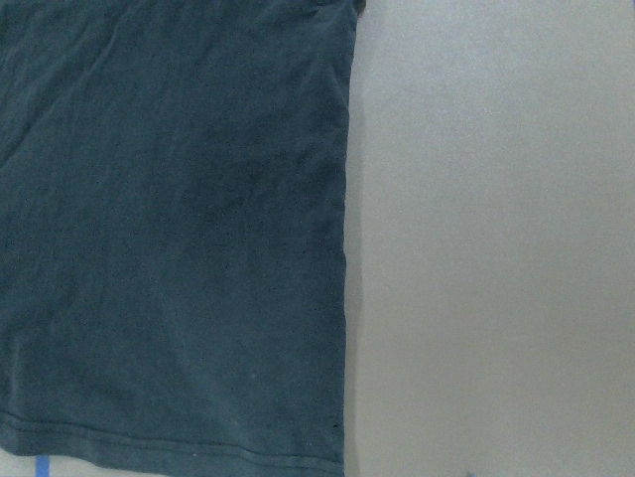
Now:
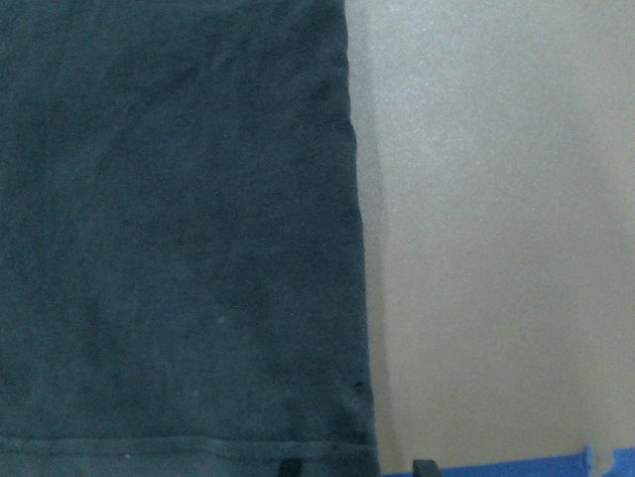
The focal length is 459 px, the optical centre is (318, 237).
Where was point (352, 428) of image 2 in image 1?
[330, 452]
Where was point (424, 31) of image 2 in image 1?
[399, 181]
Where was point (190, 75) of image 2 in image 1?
[237, 201]
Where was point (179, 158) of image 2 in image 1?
[228, 262]
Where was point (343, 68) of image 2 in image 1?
[341, 208]
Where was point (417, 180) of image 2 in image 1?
[384, 292]
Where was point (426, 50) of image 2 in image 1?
[399, 196]
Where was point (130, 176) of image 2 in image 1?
[196, 272]
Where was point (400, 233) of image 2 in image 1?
[370, 328]
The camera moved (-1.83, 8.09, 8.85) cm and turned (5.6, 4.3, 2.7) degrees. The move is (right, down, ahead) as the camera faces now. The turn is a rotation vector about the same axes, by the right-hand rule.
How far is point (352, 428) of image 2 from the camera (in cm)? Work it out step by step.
Match in image 1: (330, 452)
Lens distortion: small
With the camera's turn undone = (330, 452) rotated by (-5.6, -4.3, -2.7) degrees = (307, 509)
Disparity in y = 509 - 428 = 81 px
Pixels from centre = 509 - 237 = 272 px
Depth = (focal length · move down - pixels from centre · move ahead) / disparity = (459 · 8.09 - 272 · 8.85) / 81 = (3713.31 - 2407.2) / 81 = 1306.11 / 81 = 16.1 cm
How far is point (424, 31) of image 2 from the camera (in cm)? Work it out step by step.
Match in image 1: (399, 181)
Lens distortion: small
With the camera's turn undone = (399, 181) rotated by (-5.6, -4.3, -2.7) degrees = (362, 224)
Disparity in y = 224 - 31 = 193 px
Pixels from centre = 224 - 237 = -13 px
Depth = (focal length · move down - pixels from centre · move ahead) / disparity = (459 · 8.09 - (-13) · 8.85) / 193 = (3713.31 - (-115.05)) / 193 = 3828.36 / 193 = 19.8 cm
